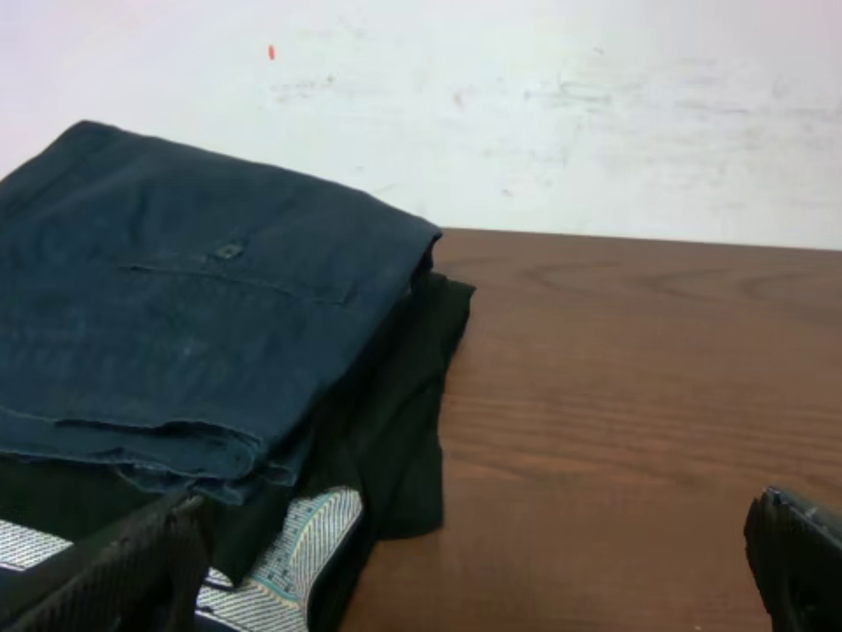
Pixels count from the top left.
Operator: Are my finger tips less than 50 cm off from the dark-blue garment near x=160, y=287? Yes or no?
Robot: yes
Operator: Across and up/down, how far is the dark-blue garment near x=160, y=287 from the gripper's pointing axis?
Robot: left 15.3 cm; down 3.4 cm
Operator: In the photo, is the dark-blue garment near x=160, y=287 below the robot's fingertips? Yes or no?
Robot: no
